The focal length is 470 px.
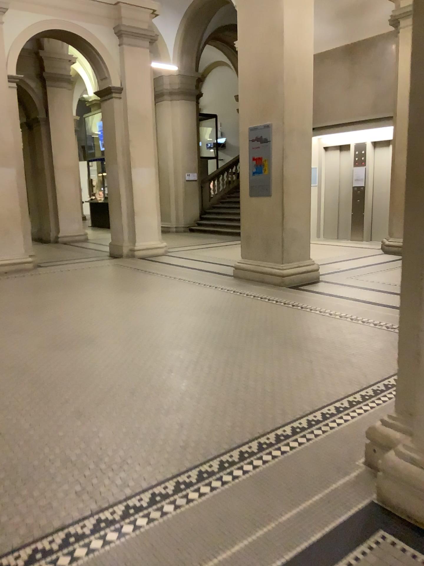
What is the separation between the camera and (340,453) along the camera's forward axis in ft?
7.41

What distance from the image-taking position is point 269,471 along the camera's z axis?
214 cm

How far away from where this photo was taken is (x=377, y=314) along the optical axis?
15.0ft

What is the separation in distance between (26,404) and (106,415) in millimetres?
563

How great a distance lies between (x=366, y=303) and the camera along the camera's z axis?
195 inches

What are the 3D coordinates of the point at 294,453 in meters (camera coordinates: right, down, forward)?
(0.40, 0.85, 2.28)

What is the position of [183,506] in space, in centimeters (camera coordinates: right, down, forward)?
(-11, 94, 192)

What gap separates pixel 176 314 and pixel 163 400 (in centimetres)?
200

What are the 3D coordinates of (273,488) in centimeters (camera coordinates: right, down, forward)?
(27, 91, 202)

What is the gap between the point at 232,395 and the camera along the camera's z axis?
115 inches

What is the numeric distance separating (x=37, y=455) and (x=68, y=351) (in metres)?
1.55

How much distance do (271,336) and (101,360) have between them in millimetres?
1444

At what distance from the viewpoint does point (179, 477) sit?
6.92 feet

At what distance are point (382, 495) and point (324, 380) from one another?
4.07ft

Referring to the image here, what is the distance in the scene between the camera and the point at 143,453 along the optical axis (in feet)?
7.56

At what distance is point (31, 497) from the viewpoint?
2.00 meters

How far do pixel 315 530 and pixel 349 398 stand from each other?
1188 millimetres

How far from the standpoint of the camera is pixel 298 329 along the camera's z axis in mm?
4223
